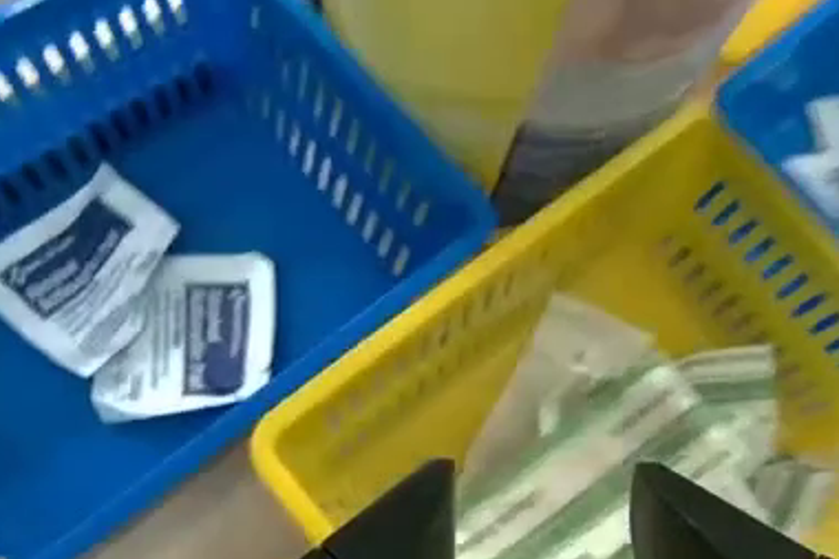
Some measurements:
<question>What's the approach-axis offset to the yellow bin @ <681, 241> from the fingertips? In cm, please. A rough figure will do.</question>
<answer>13</answer>
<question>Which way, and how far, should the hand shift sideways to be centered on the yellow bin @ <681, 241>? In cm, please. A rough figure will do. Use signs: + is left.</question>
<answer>-5</answer>
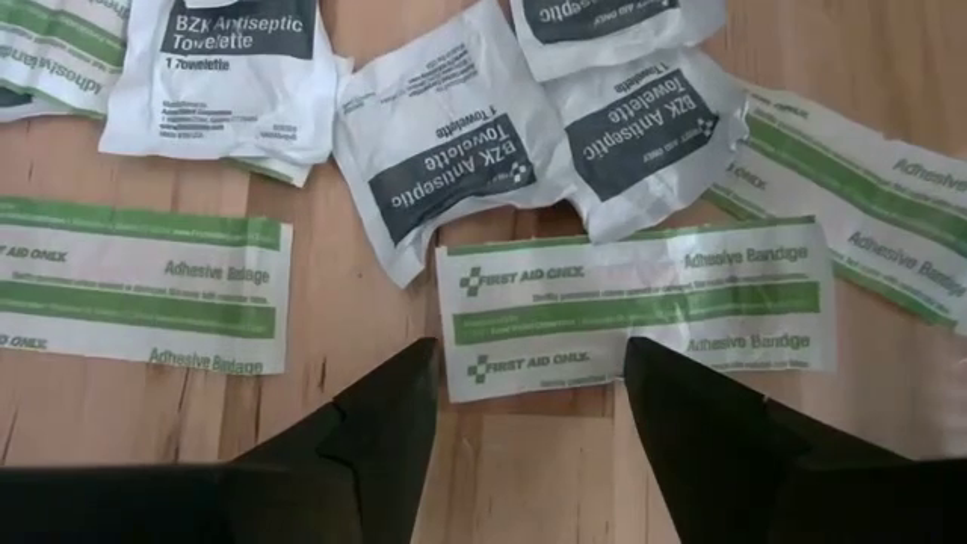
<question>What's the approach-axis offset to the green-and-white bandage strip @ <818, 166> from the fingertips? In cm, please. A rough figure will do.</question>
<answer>2</answer>
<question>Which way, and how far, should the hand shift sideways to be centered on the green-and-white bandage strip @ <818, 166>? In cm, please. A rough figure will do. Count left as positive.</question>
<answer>-7</answer>
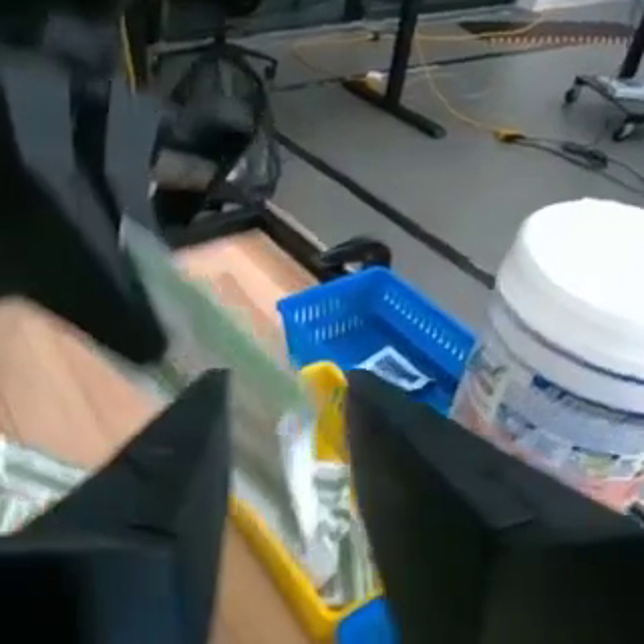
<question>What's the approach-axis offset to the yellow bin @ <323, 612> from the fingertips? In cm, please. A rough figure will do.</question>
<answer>14</answer>
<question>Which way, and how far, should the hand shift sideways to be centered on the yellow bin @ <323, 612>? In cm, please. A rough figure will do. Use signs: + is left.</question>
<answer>-3</answer>
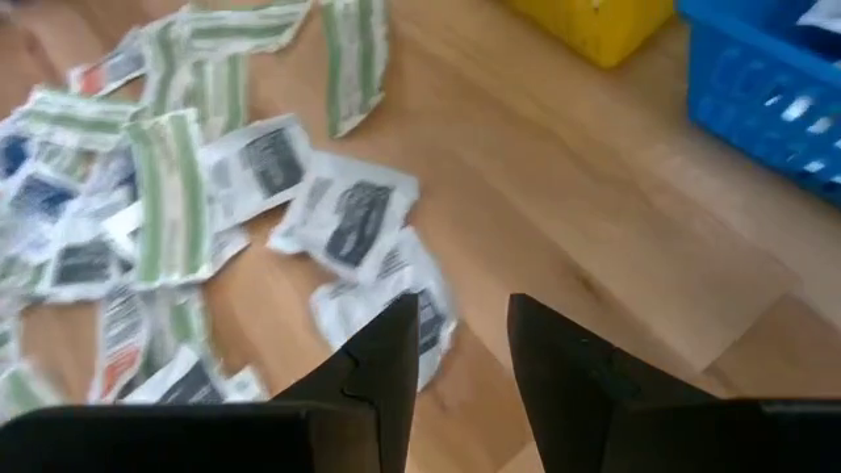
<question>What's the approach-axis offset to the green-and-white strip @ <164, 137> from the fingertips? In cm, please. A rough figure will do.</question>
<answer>11</answer>
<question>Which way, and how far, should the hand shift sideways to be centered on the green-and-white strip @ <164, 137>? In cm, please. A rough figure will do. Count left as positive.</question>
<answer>+14</answer>
